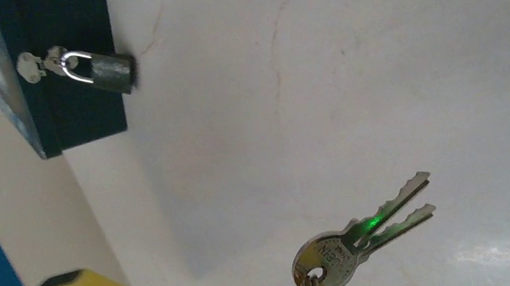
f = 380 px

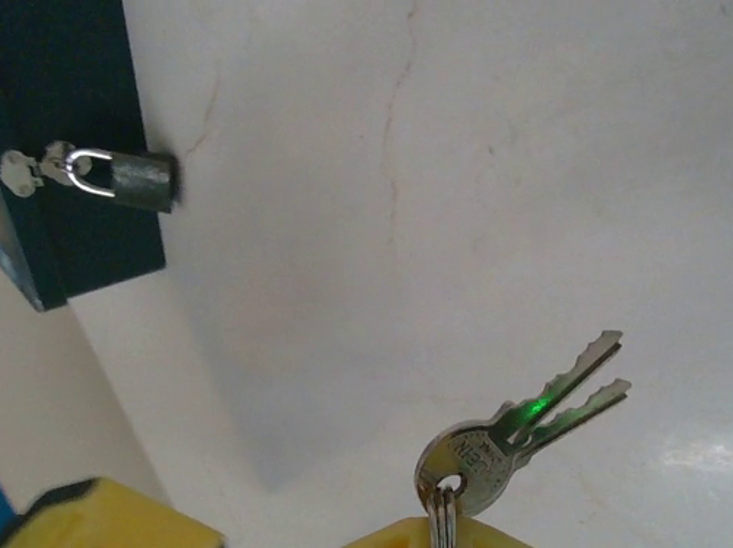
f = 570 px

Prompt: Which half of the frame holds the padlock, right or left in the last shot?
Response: left

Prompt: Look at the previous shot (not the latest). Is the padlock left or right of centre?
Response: left

